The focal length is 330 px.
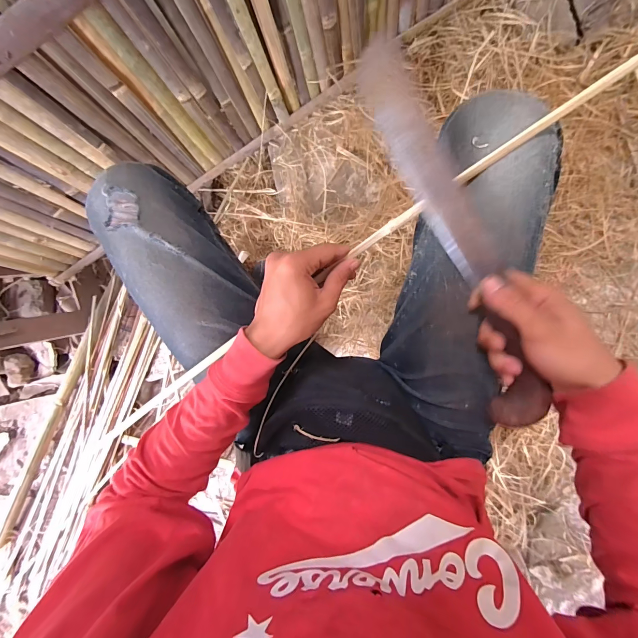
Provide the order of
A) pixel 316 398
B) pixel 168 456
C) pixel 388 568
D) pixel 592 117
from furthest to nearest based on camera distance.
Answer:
1. pixel 592 117
2. pixel 316 398
3. pixel 168 456
4. pixel 388 568

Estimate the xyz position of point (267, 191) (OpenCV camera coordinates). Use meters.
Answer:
(-0.138, -0.340, 0.882)

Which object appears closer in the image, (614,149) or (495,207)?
(495,207)

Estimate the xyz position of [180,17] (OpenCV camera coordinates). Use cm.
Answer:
(-21.9, -47.6, 52.3)

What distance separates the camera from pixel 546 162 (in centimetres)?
32.8

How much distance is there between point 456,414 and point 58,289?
1071 mm

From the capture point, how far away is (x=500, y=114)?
0.322m

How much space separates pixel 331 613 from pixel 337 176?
841 millimetres

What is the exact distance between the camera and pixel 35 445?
3.015ft

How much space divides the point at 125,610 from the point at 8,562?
106.8 centimetres

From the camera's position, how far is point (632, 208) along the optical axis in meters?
0.735

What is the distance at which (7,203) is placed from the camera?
66.0 cm

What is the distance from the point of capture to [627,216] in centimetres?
73.9

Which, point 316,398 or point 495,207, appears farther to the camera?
point 316,398

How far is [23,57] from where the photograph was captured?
1.489ft

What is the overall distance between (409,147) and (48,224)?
81.0 centimetres

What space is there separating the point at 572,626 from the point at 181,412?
1.346 ft

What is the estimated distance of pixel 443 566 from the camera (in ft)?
1.016

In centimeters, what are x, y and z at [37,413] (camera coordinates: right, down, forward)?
(-82.2, 27.5, 96.7)

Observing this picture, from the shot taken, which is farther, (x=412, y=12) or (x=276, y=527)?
(x=412, y=12)

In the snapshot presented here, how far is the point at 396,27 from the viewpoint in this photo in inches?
29.56

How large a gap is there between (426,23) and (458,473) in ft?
3.180

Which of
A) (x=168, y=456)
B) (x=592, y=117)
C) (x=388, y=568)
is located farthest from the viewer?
(x=592, y=117)
